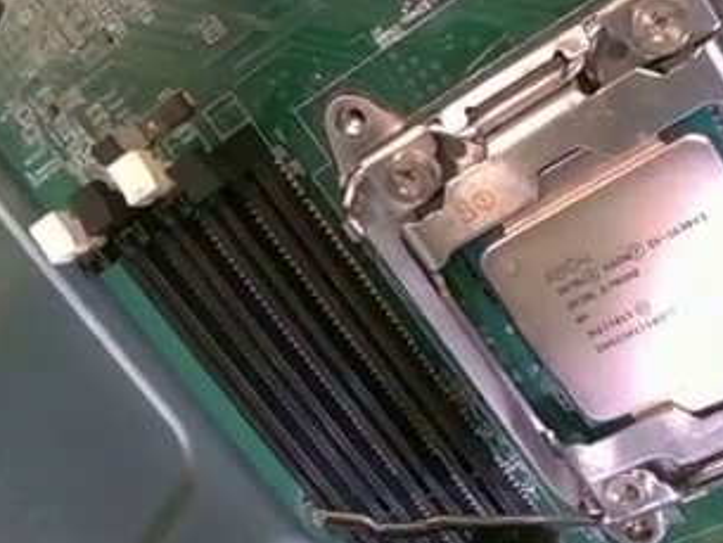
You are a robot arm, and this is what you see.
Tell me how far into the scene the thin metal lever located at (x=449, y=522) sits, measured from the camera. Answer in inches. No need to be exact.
about 7 inches

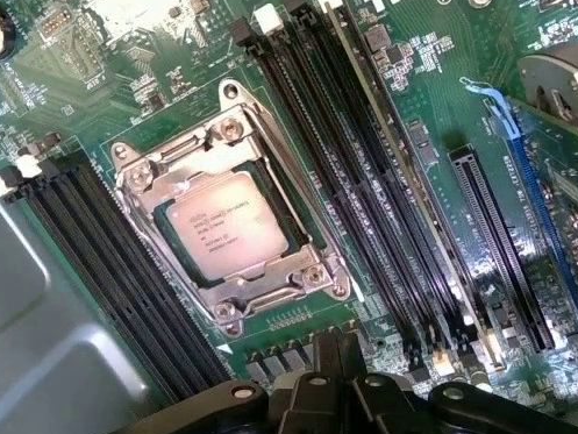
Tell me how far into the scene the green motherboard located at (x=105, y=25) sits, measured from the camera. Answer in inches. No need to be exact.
about 7 inches

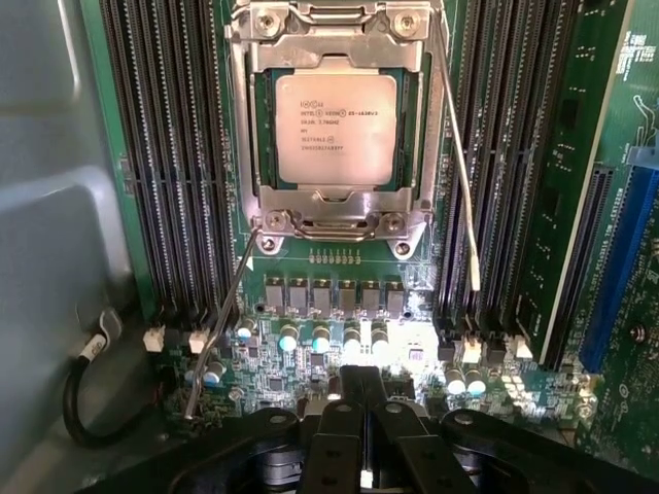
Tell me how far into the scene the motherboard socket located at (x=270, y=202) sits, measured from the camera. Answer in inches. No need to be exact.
about 6 inches

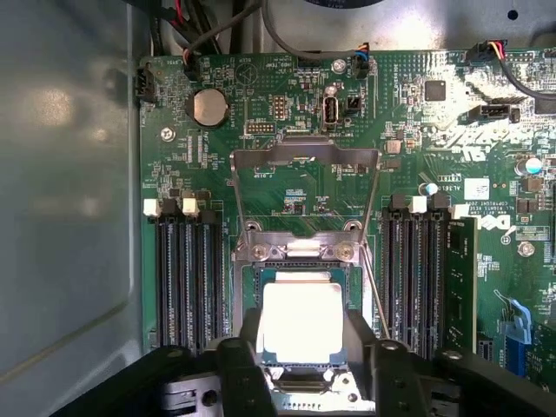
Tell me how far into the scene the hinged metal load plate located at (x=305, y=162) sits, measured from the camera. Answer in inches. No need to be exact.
about 7 inches

